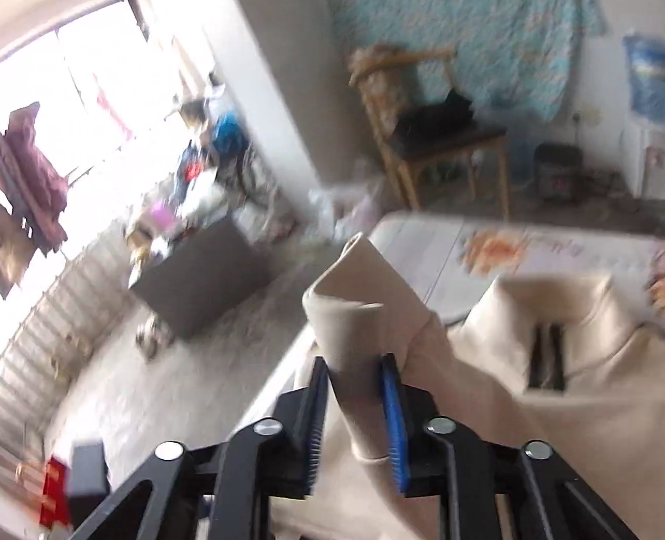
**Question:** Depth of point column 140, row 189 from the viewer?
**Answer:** Roughly 2.00 m.

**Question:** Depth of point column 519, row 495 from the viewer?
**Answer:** Roughly 0.05 m.

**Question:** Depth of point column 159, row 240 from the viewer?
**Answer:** Roughly 1.30 m.

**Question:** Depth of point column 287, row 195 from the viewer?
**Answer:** Roughly 1.72 m.

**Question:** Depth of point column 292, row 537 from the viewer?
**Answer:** Roughly 0.21 m.

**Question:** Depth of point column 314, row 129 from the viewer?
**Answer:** Roughly 1.45 m.

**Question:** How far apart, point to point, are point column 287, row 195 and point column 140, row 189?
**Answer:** Roughly 1.24 m.

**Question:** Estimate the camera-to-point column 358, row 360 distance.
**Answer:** Roughly 0.11 m.

